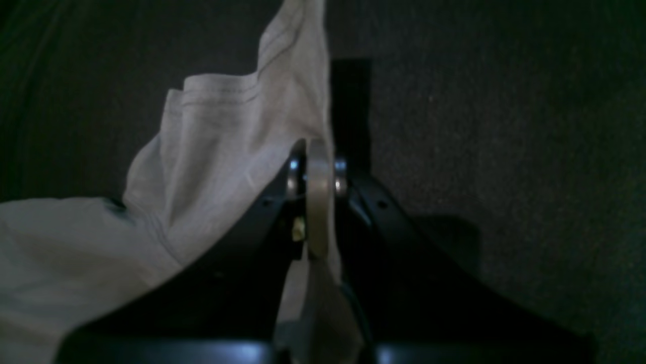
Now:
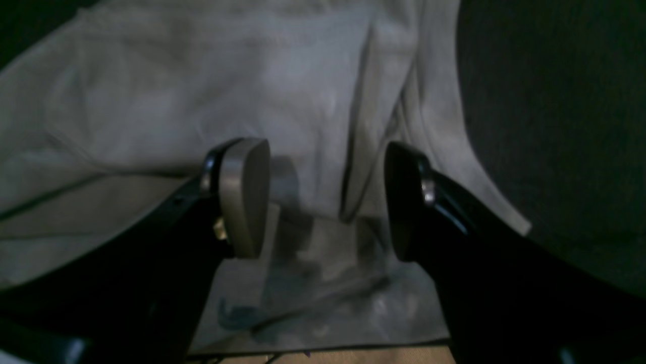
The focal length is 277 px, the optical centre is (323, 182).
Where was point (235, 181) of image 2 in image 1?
moved
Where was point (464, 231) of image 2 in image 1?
on the gripper
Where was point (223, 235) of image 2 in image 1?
on the gripper
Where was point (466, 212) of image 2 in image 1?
on the gripper
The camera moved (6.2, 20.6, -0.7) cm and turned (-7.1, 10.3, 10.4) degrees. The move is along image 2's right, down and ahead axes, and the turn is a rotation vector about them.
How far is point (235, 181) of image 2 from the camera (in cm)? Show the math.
Same point in image 1: it moved, so can't triangulate
Depth by eye ≈ 8.0 cm
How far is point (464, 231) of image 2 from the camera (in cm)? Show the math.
Same point in image 1: it moves with the camera, so can't triangulate
Depth by eye ≈ 6.7 cm
